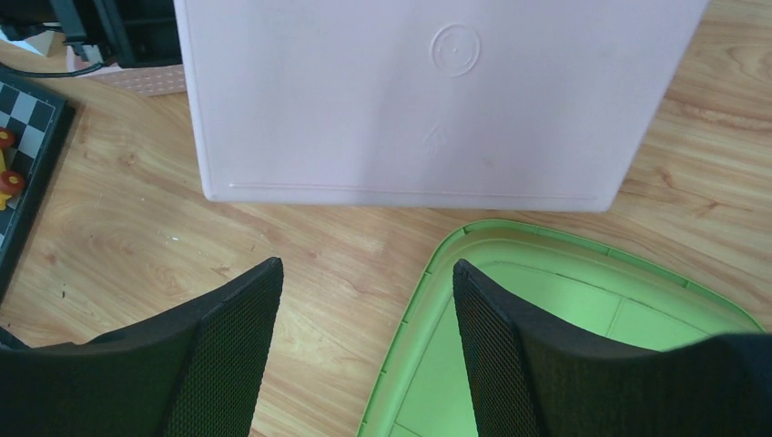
How much space is there between your fingertips and the mint-green bin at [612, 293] (inches)?
=> 7.5 in
